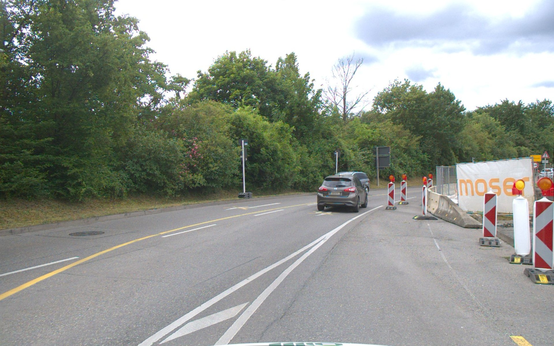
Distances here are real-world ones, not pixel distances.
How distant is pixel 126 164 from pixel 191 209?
340cm

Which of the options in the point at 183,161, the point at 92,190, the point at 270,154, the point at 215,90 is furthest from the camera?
the point at 215,90

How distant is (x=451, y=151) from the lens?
189 feet

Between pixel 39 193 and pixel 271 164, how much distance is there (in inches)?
589

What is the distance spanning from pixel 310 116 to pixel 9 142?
29.7 meters

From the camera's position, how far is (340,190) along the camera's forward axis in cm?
1926

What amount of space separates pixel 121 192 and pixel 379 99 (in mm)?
43517

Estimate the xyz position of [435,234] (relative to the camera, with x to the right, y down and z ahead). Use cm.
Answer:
(418, 167, 1265)

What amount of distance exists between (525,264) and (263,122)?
25.5 metres

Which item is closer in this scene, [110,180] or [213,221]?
[213,221]

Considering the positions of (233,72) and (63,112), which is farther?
(233,72)

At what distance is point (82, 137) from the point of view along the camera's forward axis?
55.3 ft

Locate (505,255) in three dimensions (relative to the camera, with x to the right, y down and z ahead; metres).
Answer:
(4.51, 1.65, 9.38)

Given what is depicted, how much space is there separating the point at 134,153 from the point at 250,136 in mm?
8475

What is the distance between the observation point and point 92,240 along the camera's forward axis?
11.0 m

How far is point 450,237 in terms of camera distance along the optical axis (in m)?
12.1

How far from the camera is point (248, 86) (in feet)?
121

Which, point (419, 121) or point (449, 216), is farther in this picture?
point (419, 121)

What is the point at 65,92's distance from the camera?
56.3ft

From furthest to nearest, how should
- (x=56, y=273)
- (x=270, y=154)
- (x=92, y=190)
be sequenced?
(x=270, y=154) > (x=92, y=190) > (x=56, y=273)

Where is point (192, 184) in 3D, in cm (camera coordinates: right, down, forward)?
(-427, 64, 2238)

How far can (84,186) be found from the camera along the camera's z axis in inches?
662

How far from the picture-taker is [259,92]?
3633 centimetres
